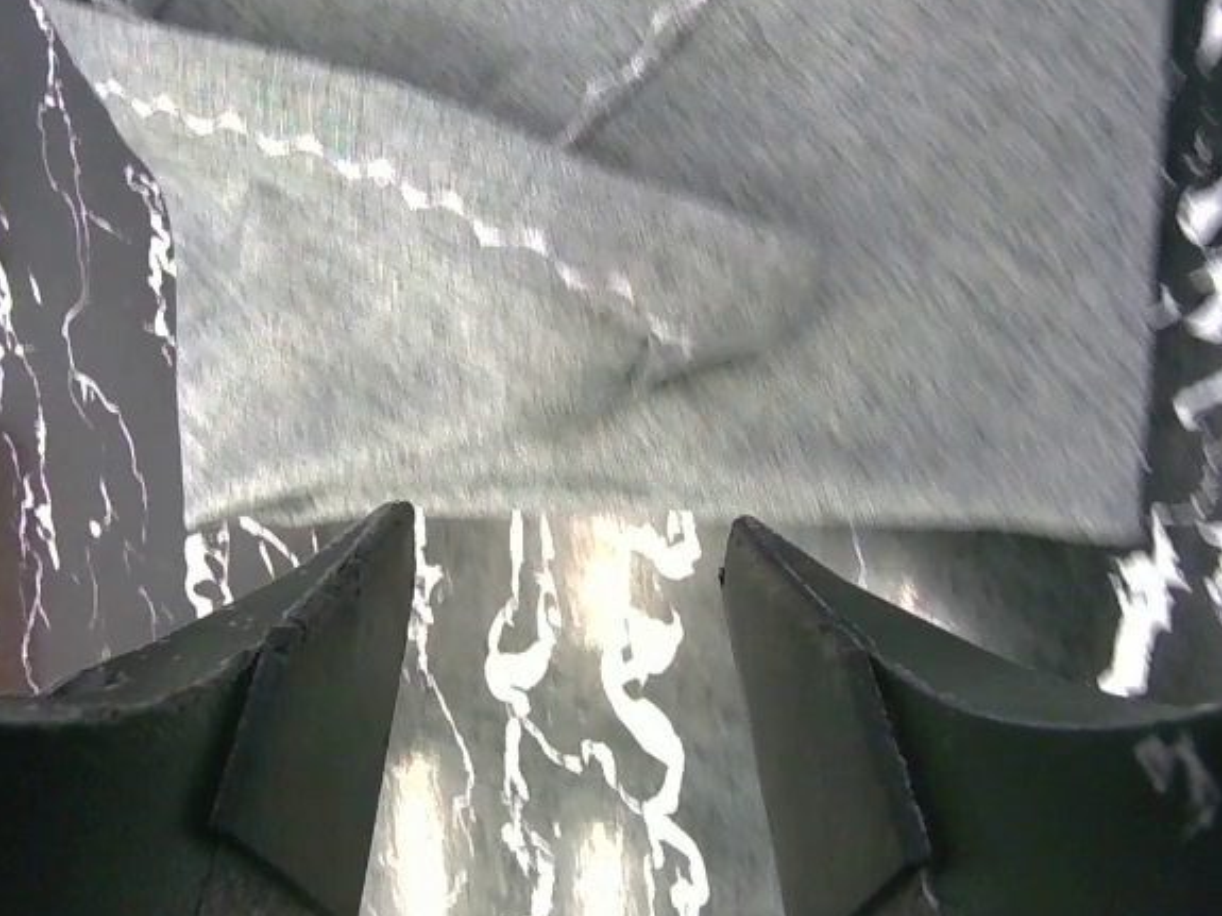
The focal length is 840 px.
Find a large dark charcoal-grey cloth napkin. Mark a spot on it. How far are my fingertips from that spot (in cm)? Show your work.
Where the fingertips would meet: at (559, 532), depth ≈ 14.9 cm
Large dark charcoal-grey cloth napkin: at (719, 211), depth ≈ 18.0 cm
Ahead = object depth - fingertip depth = 18.0 - 14.9 = 3.1 cm
Right of the fingertips ≈ 3.4 cm
Down from the fingertips ≈ -6.5 cm
Straight-line distance = sqrt(ahead^2 + right^2 + down^2) = sqrt(3.1^2 + 3.4^2 + (-6.5)^2) = 8.0 cm
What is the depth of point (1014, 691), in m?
0.071
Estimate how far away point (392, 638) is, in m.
0.133
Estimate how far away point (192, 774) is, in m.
0.065
